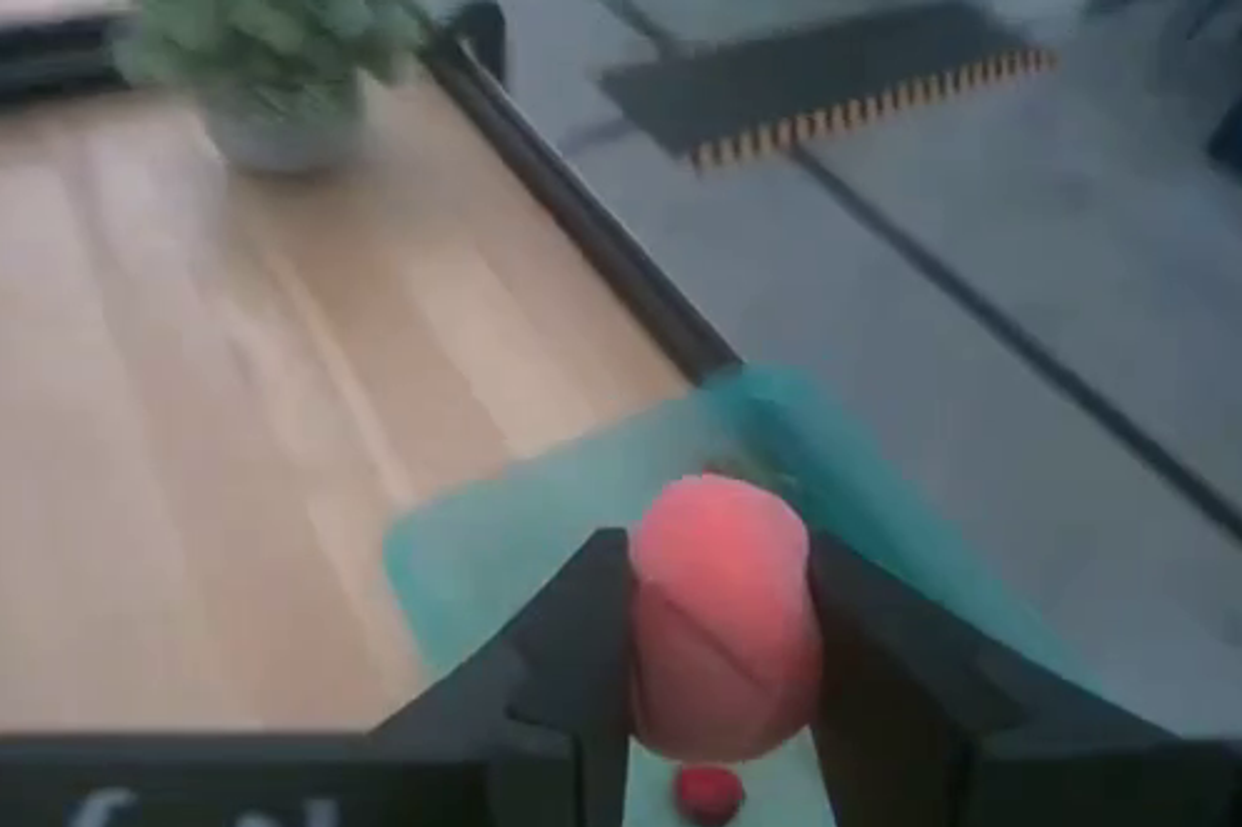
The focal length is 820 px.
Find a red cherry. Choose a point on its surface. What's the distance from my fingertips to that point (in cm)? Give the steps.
Where the fingertips would meet: pixel (699, 584), depth ≈ 10.9 cm
Red cherry: pixel (708, 790), depth ≈ 28.3 cm
Ahead = object depth - fingertip depth = 28.3 - 10.9 = 17.4 cm
Right of the fingertips ≈ 2.0 cm
Down from the fingertips ≈ 10.2 cm
Total distance = sqrt(ahead^2 + right^2 + down^2) = sqrt(17.4^2 + 2.0^2 + 10.2^2) = 20.3 cm
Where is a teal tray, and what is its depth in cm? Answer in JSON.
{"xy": [476, 550], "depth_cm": 31.2}
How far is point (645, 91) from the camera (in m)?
2.33
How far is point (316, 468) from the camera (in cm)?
36.3
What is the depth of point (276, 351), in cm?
40.1
